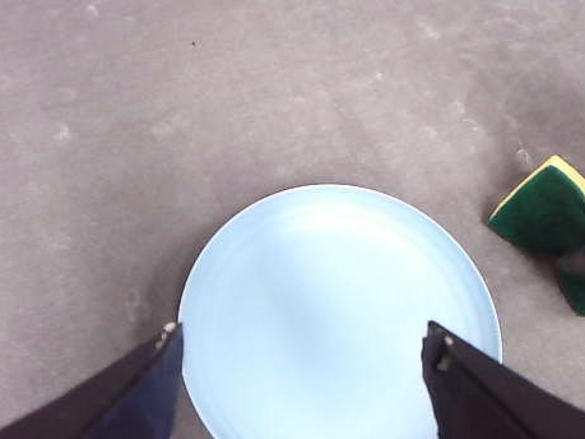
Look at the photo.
> Which side edge, left or right, could the sponge reach only after the longer sideways trip?
Left
> If you pull the sponge toward the centre of the photo, on which side of it are you, right or left?
Left
